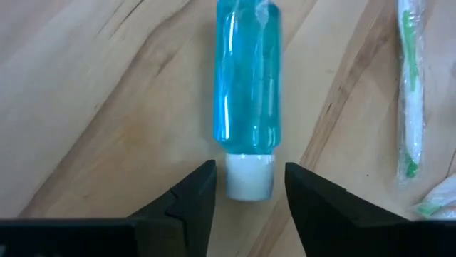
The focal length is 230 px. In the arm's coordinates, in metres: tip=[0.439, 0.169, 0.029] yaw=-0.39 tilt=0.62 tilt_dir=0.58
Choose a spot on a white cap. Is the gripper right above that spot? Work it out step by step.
White cap: at (249, 168)
Where the gripper would land: (251, 170)
Error right in the picture ≈ -0.006 m
Error up in the picture ≈ 0.001 m
Picture right, in the arm's axes = (cos(yaw), sin(yaw)) = (cos(-0.39), sin(-0.39)) = (0.925, -0.380)
Picture up, in the arm's axes = (-sin(yaw), cos(yaw)) = (0.380, 0.925)
Move = error right × picture right + error up × picture up = -0.006 × (0.925, -0.380) + 0.001 × (0.380, 0.925) = (-0.005, 0.003) m
Goal = tip + move = (0.439, 0.169) + (-0.005, 0.003) = (0.434, 0.172) m
Distance to move = √((-0.005)² + 0.003²) = 0.006 m
Lined up (within 0.02 m)? 0.006 < 0.02, so yes
